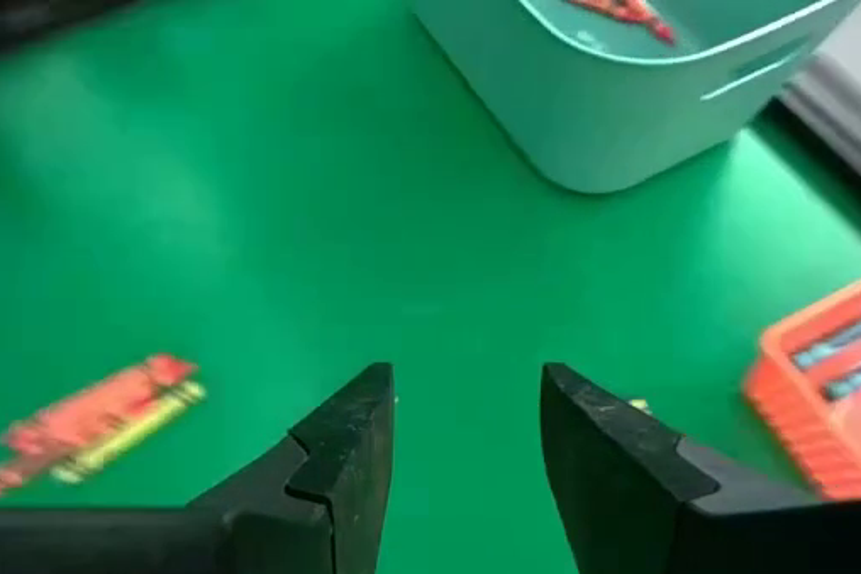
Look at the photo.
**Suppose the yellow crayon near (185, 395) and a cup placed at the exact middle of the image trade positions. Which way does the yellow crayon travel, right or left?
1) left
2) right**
2

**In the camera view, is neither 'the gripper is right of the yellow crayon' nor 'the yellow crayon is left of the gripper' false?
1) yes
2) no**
1

